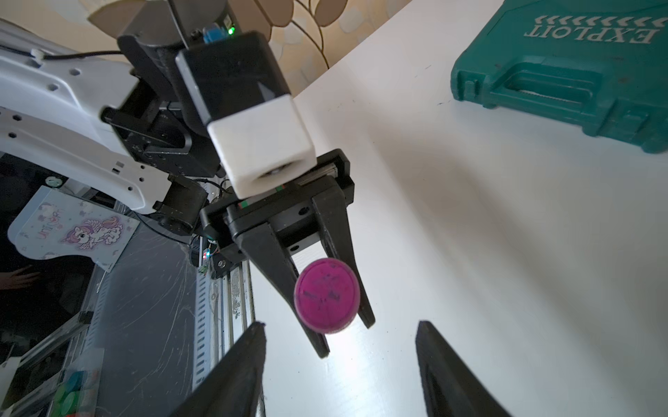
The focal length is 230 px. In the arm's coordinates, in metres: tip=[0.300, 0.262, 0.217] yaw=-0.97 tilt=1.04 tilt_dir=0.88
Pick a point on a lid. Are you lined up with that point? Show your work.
Lid: at (326, 294)
Spot straight below the gripper: (418, 345)
Gap right in the image ≈ -0.016 m
Gap up in the image ≈ 0.019 m
Image right, in the arm's axes = (cos(yaw), sin(yaw)) = (cos(-0.97), sin(-0.97)) = (0.565, -0.825)
Image up, in the arm's axes = (-sin(yaw), cos(yaw)) = (0.825, 0.565)
Move = gap right × image right + gap up × image up = -0.016 × (0.565, -0.825) + 0.019 × (0.825, 0.565) = (0.007, 0.024) m
Goal = tip + move = (0.300, 0.262) + (0.007, 0.024) = (0.307, 0.286) m
Length of the move = √(0.007² + 0.024²) = 0.025 m
Lined up (within 0.02 m)? 0.025 ≥ 0.02, so no
